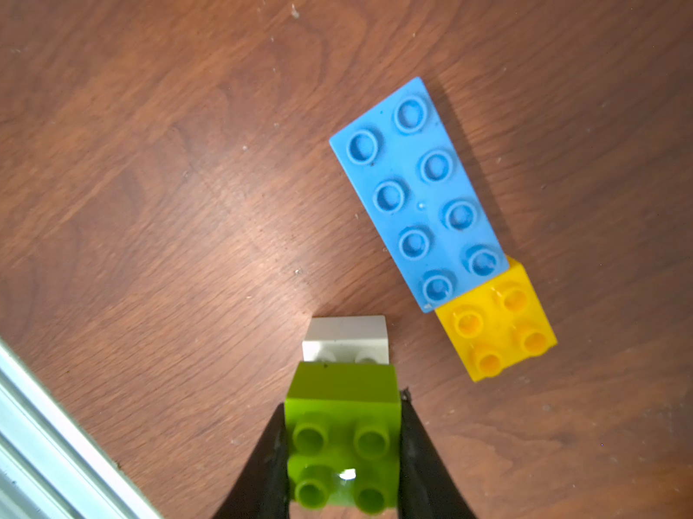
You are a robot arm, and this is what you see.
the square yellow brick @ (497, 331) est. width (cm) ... 3
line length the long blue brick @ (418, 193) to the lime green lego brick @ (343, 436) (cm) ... 7
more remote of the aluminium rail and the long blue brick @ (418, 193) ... aluminium rail
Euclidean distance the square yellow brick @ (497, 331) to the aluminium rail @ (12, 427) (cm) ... 24
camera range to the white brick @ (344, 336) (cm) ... 11
